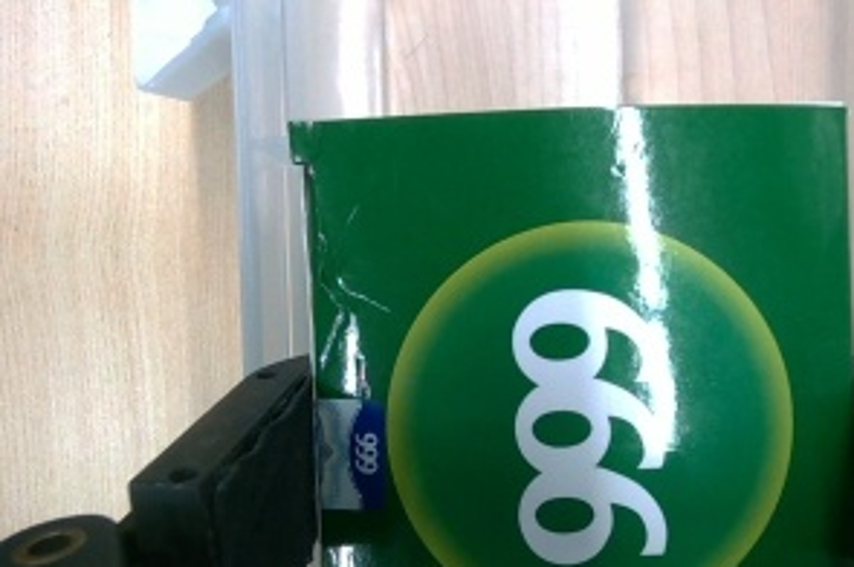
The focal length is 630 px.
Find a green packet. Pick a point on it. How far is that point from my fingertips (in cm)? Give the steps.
Where the fingertips would meet: pixel (569, 383), depth ≈ 11.2 cm
Green packet: pixel (583, 258), depth ≈ 7.8 cm
Ahead = object depth - fingertip depth = 7.8 - 11.2 = -3.4 cm
Right of the fingertips ≈ -0.1 cm
Down from the fingertips ≈ -1.7 cm
Total distance = √(ahead² + right² + down²) = √((-3.4)² + (-0.1)² + (-1.7)²) = 3.8 cm
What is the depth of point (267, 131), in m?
0.198
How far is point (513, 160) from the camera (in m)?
0.078
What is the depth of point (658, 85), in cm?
20.1
